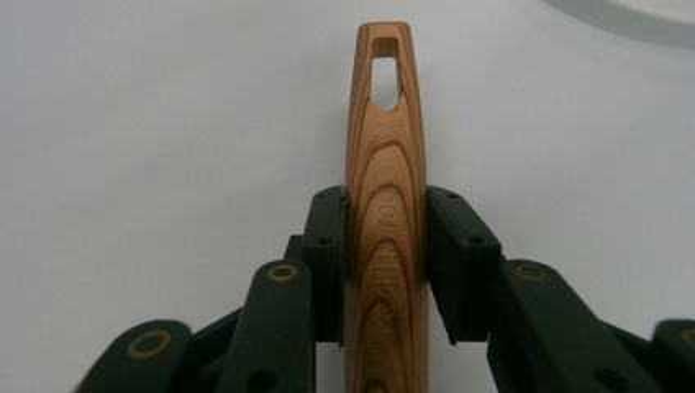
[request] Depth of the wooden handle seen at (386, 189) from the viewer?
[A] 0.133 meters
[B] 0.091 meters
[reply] B
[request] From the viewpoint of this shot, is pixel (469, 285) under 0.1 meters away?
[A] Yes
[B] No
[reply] A
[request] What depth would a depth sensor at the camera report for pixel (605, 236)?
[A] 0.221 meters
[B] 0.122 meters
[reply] B
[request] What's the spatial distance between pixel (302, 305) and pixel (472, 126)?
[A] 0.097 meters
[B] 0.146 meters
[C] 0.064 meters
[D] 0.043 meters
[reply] A
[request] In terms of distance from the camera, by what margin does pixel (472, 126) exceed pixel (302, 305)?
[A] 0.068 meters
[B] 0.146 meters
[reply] A
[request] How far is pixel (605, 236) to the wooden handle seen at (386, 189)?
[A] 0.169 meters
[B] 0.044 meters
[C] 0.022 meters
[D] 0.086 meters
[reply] D
